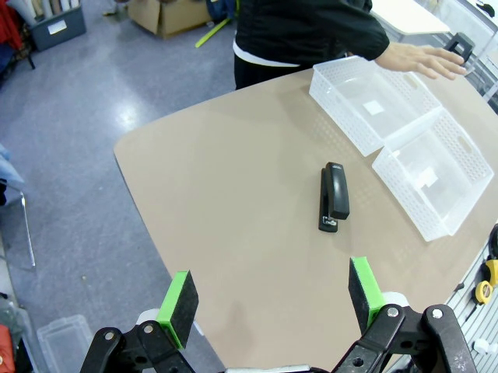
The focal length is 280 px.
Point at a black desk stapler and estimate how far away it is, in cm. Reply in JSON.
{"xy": [334, 198], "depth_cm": 42.5}
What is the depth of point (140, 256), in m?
1.25
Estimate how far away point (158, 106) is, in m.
1.67
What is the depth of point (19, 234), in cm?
116.5
